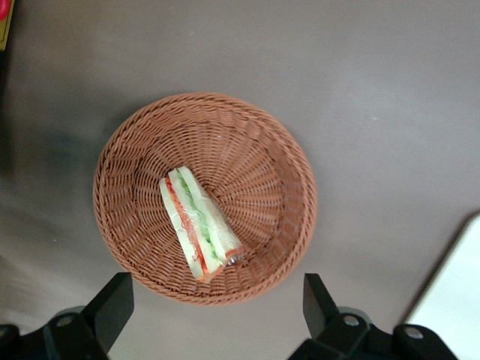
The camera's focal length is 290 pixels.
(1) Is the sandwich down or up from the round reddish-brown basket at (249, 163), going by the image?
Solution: down
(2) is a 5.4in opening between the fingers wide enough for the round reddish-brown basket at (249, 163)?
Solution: no
